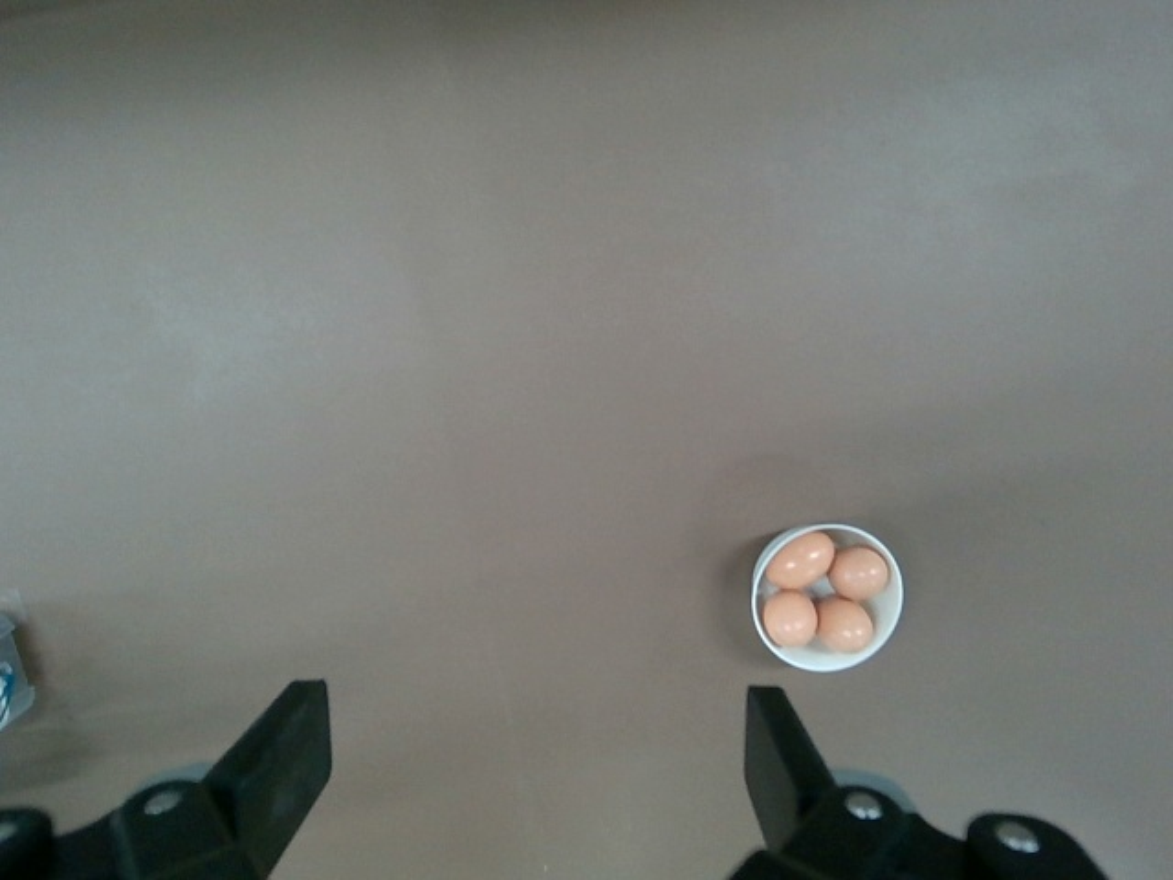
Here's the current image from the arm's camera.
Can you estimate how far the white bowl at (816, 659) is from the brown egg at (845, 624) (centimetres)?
Measured in 3D, the distance from the brown egg at (845, 624) to the white bowl at (816, 659) is 4.2cm.
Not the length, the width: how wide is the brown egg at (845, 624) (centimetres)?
Measured across, the brown egg at (845, 624) comes to 3.9cm.
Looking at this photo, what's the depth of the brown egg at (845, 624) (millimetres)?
The brown egg at (845, 624) sits 541mm from the camera.
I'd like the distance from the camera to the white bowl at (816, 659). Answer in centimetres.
From where the picture was taken, the white bowl at (816, 659) is about 56.1cm away.
